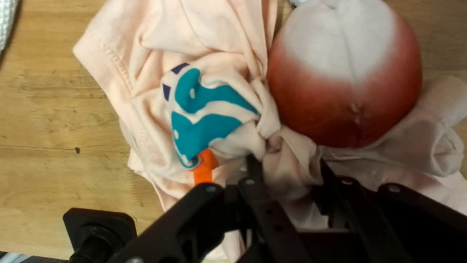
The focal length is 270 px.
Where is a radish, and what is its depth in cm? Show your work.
Location: (344, 80)
Endpoints: (267, 74), (421, 74)
Span in pixels = 421 - 267 = 154 px
True span ≈ 8.0 cm
Distance = focal length * true span / span in pixels = 270 * 8.0 / 154 = 14.0 cm
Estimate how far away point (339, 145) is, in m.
0.152
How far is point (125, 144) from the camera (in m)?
0.236
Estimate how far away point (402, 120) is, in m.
0.145
